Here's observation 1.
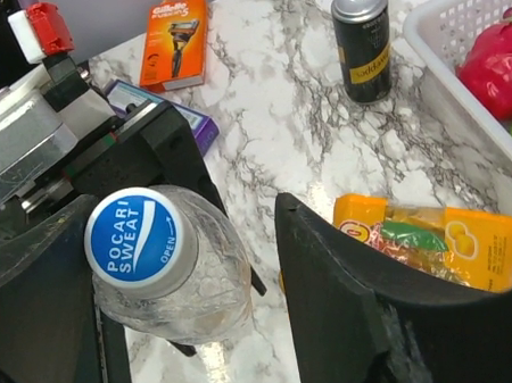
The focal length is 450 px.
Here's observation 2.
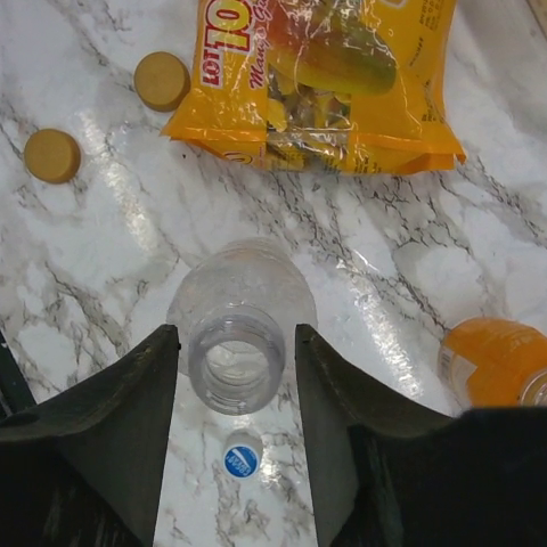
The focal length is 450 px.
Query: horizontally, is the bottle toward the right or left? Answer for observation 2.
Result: right
